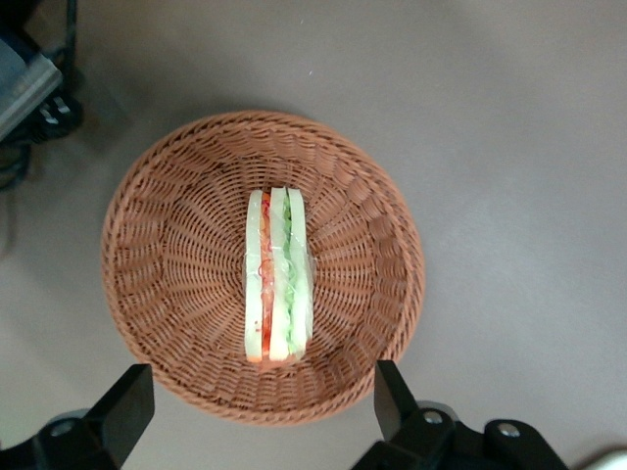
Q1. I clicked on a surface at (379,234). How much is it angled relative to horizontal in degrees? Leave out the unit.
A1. 62

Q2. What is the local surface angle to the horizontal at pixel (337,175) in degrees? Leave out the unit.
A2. 59

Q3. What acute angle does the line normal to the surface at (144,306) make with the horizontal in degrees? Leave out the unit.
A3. 35

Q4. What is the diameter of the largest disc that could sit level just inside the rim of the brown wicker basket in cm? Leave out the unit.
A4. 27

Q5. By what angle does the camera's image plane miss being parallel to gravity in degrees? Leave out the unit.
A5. 77

